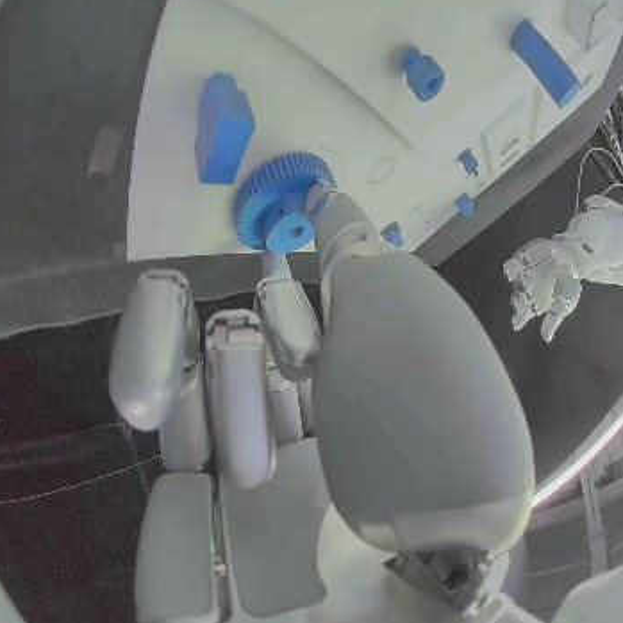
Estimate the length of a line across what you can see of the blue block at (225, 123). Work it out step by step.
True size ≈ 2.9 cm
Opposite edges: (219, 182), (231, 78)
Size in pixels = √((231 - 219)² + (182 - 78)²) = 105 px
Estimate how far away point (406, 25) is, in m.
0.065
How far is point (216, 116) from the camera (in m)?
0.053
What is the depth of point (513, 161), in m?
0.264
